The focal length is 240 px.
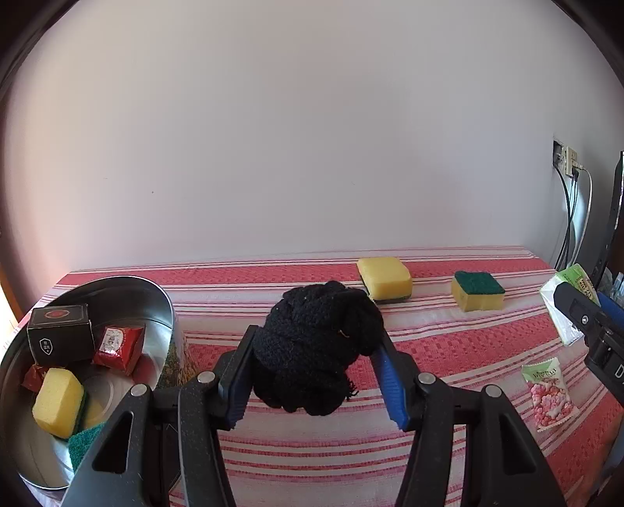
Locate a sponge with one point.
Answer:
[59, 402]

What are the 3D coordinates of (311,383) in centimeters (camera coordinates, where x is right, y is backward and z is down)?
(0.0, -8.1, 4.2)

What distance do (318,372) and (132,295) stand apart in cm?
24.5

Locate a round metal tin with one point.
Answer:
(168, 304)

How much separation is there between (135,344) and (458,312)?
1.145ft

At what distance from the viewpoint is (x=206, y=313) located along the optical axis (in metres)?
0.257

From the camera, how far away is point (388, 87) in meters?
0.280

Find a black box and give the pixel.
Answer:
(61, 334)

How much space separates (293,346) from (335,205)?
1.032ft

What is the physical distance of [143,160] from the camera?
305mm

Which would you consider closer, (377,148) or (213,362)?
(213,362)

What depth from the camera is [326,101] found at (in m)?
0.291

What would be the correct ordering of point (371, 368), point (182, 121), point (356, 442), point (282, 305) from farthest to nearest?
point (182, 121), point (371, 368), point (356, 442), point (282, 305)

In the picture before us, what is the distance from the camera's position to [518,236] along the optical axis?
41.7cm

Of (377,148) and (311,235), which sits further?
(311,235)

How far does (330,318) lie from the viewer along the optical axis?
0.294 ft

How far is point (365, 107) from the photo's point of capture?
29.7cm

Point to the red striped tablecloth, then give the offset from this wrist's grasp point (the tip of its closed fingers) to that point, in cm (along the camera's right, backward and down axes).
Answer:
[429, 343], offset (11.4, -7.6, 4.0)

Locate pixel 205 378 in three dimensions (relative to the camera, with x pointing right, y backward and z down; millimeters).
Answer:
(-37, -72, 39)

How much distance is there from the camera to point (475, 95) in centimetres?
27.4

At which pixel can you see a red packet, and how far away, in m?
(119, 347), 0.164 m

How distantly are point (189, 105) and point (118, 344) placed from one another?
338 mm
